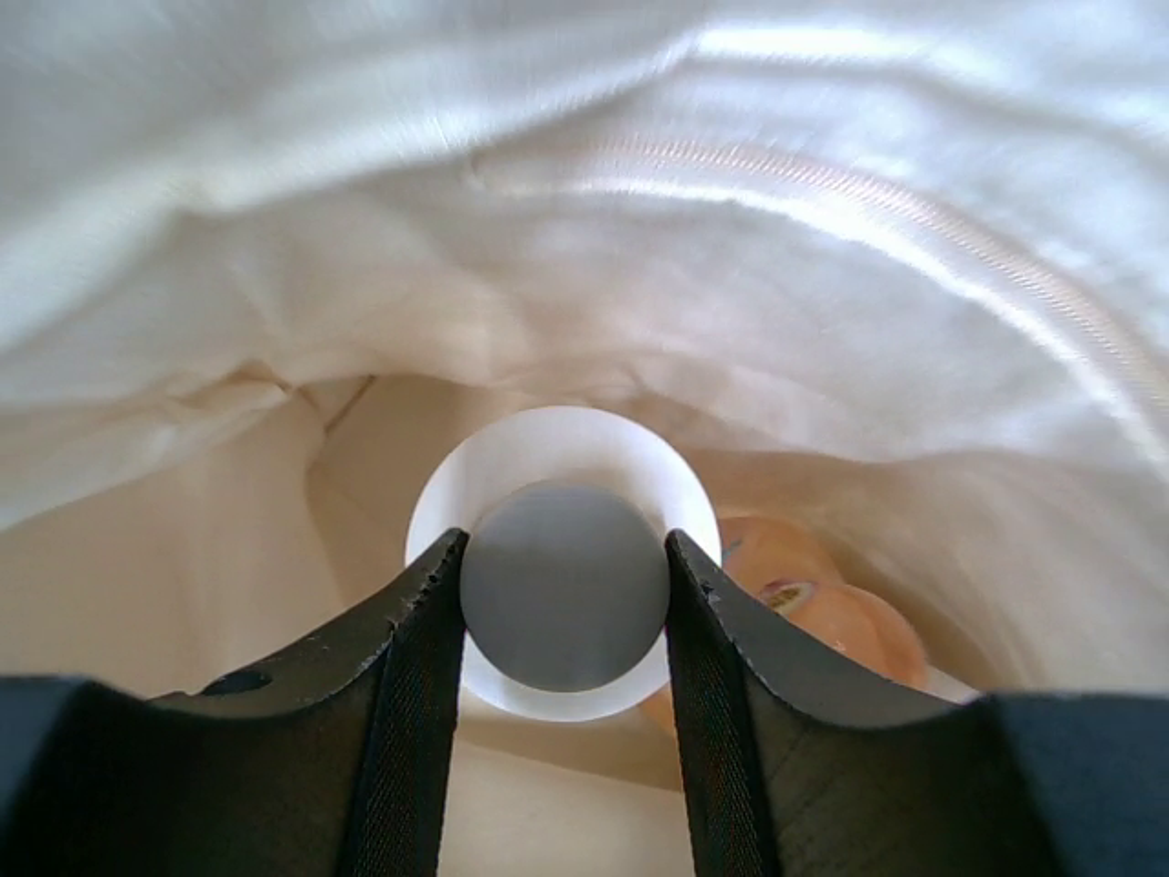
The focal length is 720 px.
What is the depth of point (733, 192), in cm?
11.8
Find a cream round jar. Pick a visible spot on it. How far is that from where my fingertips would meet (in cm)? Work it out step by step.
Where the fingertips would meet: pixel (566, 542), depth ≈ 14.9 cm
Cream round jar: pixel (563, 592), depth ≈ 13.1 cm
Forward = object depth - fingertip depth = 13.1 - 14.9 = -1.8 cm
Right of the fingertips ≈ 0.0 cm
Down from the fingertips ≈ 0.7 cm
Distance = √(forward² + right² + down²) = √((-1.8)² + 0.0² + 0.7²) = 1.9 cm
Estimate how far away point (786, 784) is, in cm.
6.2
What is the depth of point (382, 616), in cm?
9.7
